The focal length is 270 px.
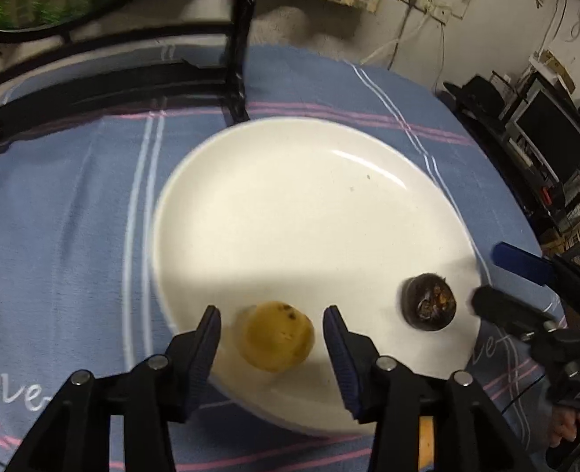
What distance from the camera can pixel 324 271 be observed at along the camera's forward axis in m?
0.190

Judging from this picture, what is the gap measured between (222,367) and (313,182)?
16.7 centimetres

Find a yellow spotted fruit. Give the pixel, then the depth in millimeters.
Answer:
(276, 337), 123 millimeters

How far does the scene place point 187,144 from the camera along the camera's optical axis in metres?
0.233

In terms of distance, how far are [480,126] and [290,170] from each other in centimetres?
107.7

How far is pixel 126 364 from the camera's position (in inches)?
4.95

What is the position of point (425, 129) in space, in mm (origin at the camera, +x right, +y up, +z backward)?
(196, 151, -332)

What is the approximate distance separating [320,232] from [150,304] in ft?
0.436

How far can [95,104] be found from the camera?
20.1 centimetres

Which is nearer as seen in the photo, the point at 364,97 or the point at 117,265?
the point at 117,265

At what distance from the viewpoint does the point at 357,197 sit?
23.9cm

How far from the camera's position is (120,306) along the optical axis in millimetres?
142

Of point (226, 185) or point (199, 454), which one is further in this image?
point (226, 185)

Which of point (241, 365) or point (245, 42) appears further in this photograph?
point (245, 42)

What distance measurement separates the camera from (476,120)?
0.861 meters

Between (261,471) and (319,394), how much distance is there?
2.41 inches

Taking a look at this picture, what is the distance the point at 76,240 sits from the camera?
152 millimetres

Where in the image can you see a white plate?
(314, 209)

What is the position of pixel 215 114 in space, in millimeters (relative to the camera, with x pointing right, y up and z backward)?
(-80, 134, -268)

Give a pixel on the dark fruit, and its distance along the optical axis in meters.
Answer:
[428, 299], 0.167 meters
